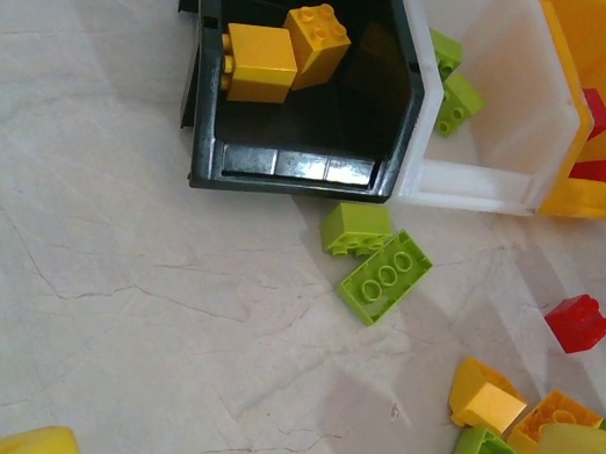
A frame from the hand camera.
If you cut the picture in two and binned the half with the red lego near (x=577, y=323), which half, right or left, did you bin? right
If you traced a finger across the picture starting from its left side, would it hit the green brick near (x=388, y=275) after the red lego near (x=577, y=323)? no
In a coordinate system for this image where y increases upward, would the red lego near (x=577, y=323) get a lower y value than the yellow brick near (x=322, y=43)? yes
